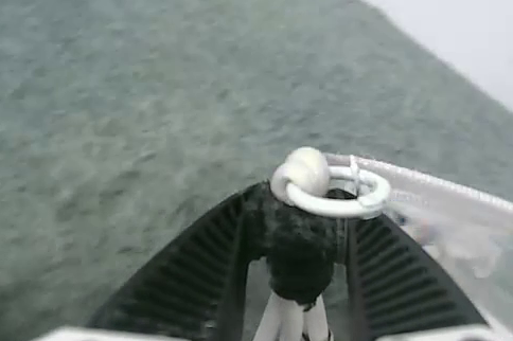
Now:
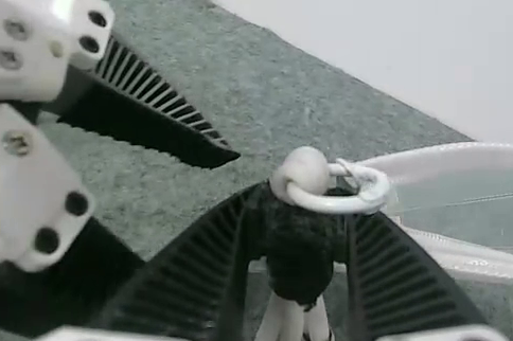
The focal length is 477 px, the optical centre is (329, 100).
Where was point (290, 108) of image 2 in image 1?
[391, 96]
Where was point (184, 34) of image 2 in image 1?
[298, 2]
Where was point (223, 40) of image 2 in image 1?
[333, 14]
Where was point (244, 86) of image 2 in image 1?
[348, 64]
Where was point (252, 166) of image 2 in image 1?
[347, 148]
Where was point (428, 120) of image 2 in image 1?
out of view
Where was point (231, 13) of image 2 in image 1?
out of view
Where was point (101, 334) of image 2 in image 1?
on the gripper
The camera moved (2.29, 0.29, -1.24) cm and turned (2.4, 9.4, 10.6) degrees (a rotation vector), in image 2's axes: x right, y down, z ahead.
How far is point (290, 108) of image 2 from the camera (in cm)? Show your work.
Same point in image 1: (391, 96)
Lens distortion: small
Corrected for the turn = (391, 96) rotated by (-2.4, -9.4, -10.6) degrees = (313, 112)
Disparity in x = 313 - 290 = 23 px
Pixels from centre = 313 - 329 = -16 px
Depth = (focal length * move right - pixels from centre * move ahead) / disparity = (477 * 2.29 - (-16) * (-1.24)) / 23 = (1092.33 - 19.84) / 23 = 1072.49 / 23 = 46.6 cm
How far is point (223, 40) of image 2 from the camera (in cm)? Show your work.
Same point in image 1: (333, 14)
Lens distortion: small
Corrected for the turn = (333, 14) rotated by (-2.4, -9.4, -10.6) degrees = (241, 41)
Disparity in x = 241 - 223 = 18 px
Pixels from centre = 241 - 329 = -88 px
Depth = (focal length * move right - pixels from centre * move ahead) / disparity = (477 * 2.29 - (-88) * (-1.24)) / 18 = (1092.33 - 109.12) / 18 = 983.21 / 18 = 54.6 cm
